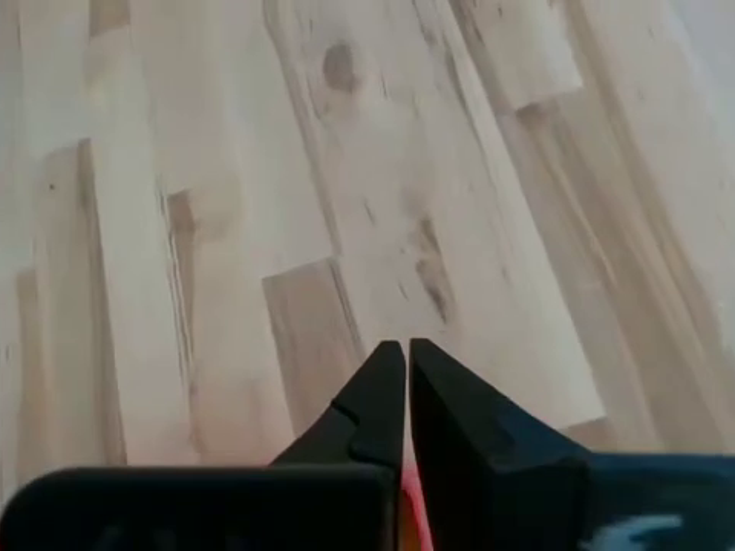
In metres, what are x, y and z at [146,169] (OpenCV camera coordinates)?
(-0.126, -0.061, 0.281)

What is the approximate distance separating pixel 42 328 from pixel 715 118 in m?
0.353

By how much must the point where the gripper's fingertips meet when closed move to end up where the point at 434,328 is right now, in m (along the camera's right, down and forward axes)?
(0.022, 0.005, 0.118)

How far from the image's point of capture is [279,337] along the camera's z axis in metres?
0.241

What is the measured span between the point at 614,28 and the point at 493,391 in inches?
9.22

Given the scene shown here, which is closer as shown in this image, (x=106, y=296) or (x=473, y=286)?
(x=473, y=286)

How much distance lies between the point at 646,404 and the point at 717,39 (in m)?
0.169

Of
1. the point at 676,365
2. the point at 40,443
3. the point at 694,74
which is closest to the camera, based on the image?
the point at 676,365

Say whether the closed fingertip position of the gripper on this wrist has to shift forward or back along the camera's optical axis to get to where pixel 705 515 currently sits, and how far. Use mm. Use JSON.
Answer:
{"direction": "back", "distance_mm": 73}

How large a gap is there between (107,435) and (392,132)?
0.211m

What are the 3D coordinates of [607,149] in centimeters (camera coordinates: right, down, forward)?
(10.9, -5.8, 22.9)

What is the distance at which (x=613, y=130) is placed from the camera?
0.230 meters

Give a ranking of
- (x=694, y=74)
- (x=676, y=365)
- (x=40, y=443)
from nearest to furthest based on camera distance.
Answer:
1. (x=676, y=365)
2. (x=694, y=74)
3. (x=40, y=443)

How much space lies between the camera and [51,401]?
10.25 inches

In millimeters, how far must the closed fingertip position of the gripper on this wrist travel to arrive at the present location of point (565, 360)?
129

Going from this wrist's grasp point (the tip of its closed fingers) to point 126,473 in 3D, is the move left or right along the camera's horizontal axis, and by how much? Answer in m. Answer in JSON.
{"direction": "left", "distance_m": 0.025}

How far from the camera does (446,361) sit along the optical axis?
0.303 feet

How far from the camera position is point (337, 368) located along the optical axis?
23.2cm

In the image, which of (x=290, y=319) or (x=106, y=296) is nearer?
(x=290, y=319)

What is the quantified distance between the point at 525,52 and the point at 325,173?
4.57 inches

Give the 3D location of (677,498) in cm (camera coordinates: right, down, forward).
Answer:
(2.2, 1.6, 3.6)

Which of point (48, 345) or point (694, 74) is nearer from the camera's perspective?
point (694, 74)

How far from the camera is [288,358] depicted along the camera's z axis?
0.238 metres

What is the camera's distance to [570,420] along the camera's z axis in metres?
0.207

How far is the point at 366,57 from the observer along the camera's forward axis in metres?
0.266

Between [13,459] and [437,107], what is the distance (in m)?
0.288

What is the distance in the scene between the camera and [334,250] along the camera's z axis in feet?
0.806
